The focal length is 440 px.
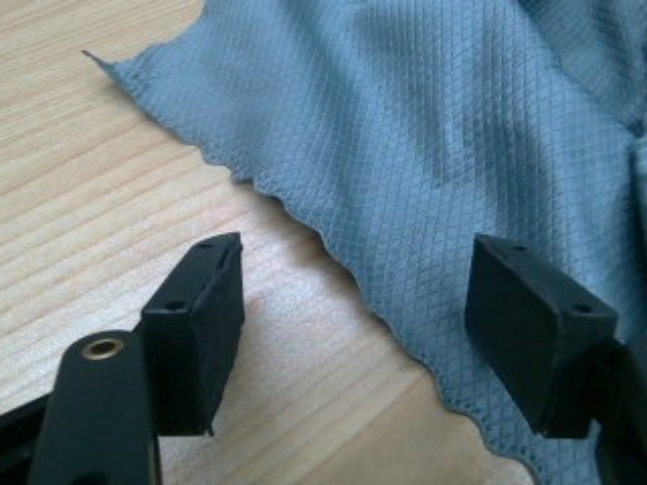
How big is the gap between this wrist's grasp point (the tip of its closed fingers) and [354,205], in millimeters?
18

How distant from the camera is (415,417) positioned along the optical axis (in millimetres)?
97

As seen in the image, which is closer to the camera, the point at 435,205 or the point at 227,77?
the point at 435,205

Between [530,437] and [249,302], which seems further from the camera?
[249,302]

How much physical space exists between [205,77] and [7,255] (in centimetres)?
8.4

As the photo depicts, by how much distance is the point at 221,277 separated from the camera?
78 millimetres

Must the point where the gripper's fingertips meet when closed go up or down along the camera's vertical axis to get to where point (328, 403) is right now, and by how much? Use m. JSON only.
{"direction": "down", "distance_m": 0.028}

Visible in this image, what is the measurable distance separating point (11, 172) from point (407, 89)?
0.406 feet

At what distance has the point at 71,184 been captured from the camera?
128 millimetres

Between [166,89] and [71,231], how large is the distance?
0.059 m

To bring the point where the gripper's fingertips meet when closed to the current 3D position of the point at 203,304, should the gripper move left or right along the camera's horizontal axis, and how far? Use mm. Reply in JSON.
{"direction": "left", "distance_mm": 26}

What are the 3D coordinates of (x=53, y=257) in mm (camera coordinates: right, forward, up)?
(-72, 115, -4)

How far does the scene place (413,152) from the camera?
0.432 ft

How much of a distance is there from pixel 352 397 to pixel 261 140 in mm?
80

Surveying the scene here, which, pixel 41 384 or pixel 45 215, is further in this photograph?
pixel 45 215

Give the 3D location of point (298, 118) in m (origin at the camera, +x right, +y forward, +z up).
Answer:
(-0.008, 0.138, 0.039)

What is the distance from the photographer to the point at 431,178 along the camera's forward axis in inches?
4.67

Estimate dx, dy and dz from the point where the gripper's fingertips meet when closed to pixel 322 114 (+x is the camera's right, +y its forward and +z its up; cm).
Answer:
(-0.7, 2.5, 4.8)

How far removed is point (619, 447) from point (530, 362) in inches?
0.63

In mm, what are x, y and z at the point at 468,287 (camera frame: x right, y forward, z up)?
(31, 94, -10)

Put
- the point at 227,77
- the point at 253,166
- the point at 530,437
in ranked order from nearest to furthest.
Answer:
1. the point at 530,437
2. the point at 253,166
3. the point at 227,77

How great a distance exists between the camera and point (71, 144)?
0.445ft

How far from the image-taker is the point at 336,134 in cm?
13.4

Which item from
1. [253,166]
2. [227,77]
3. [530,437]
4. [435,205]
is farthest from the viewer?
[227,77]

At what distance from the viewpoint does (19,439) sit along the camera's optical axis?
0.196 feet

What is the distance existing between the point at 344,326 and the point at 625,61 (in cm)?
13.8

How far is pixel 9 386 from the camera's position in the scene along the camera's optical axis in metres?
0.098
